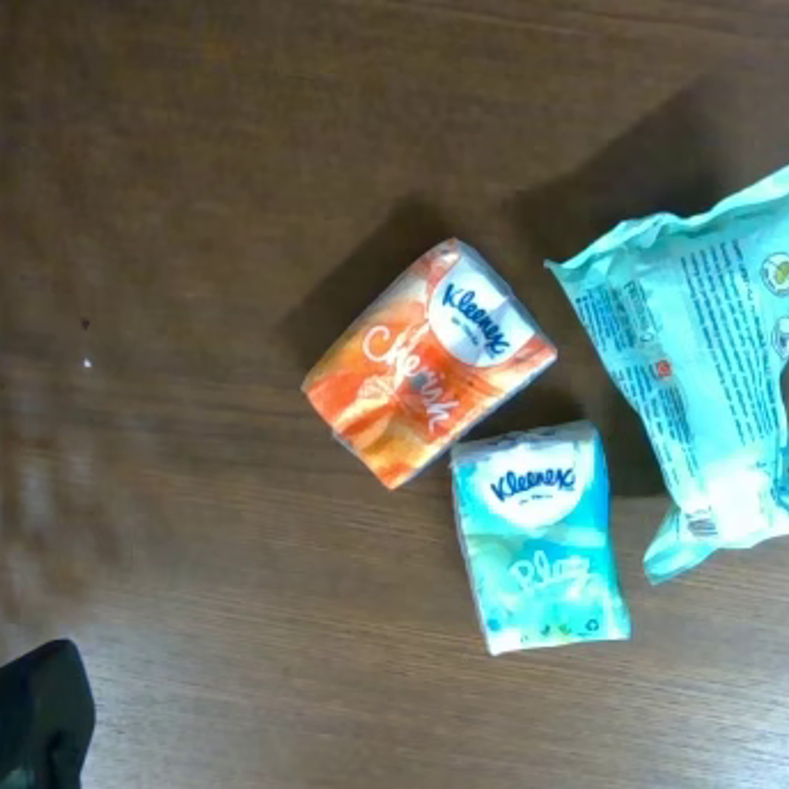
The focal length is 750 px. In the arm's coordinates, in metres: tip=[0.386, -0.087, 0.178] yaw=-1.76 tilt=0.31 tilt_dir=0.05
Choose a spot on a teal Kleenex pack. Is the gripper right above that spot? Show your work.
Teal Kleenex pack: pixel (530, 478)
Where the gripper would land: (497, 439)
Offset right in the picture ≈ 0.012 m
Offset up in the picture ≈ -0.012 m
Picture right, in the arm's axes = (cos(yaw), sin(yaw)) = (cos(-1.76), sin(-1.76)) = (-0.188, -0.982)
Picture up, in the arm's axes = (-sin(yaw), cos(yaw)) = (0.982, -0.188)
Move = offset right · picture right + offset up · picture up = 0.012 · (-0.188, -0.982) + (-0.012) · (0.982, -0.188) = (-0.014, -0.010) m
New position = tip + move = (0.386, -0.087) + (-0.014, -0.010) = (0.372, -0.097) m
Length of the move = √((-0.014)² + (-0.010)²) = 0.017 m
Lined up (within 0.02 m)? 0.017 < 0.02, so yes
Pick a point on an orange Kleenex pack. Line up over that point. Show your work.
Orange Kleenex pack: pixel (443, 347)
Where the gripper would land: (497, 439)
Offset right in the picture ≈ -0.018 m
Offset up in the picture ≈ 0.031 m
Picture right, in the arm's axes = (cos(yaw), sin(yaw)) = (cos(-1.76), sin(-1.76)) = (-0.188, -0.982)
Picture up, in the arm's axes = (-sin(yaw), cos(yaw)) = (0.982, -0.188)
Move = offset right · picture right + offset up · picture up = -0.018 · (-0.188, -0.982) + 0.031 · (0.982, -0.188) = (0.034, 0.012) m
New position = tip + move = (0.386, -0.087) + (0.034, 0.012) = (0.420, -0.075) m
Length of the move = √(0.034² + 0.012²) = 0.036 m
Lined up already (within 0.02 m)? 0.036 ≥ 0.02, so no
